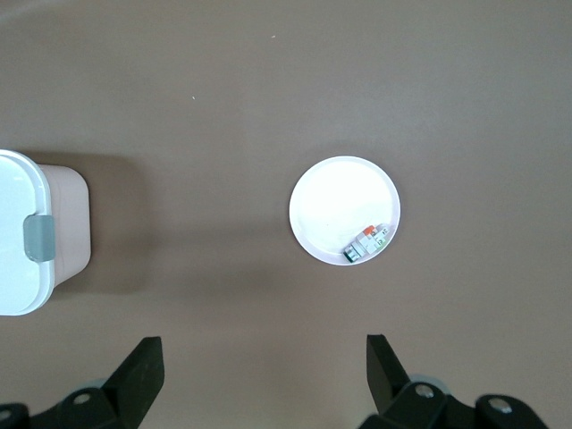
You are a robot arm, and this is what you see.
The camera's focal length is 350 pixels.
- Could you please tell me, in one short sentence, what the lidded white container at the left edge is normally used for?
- It is normally used for storing things, such as food.
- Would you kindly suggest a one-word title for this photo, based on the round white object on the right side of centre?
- Plate
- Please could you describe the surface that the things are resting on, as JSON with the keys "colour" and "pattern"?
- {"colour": "greyish brown", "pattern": "plain"}
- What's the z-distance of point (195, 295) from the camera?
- 63.6 centimetres or so.
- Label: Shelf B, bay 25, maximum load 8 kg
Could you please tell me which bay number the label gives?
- Bay 25
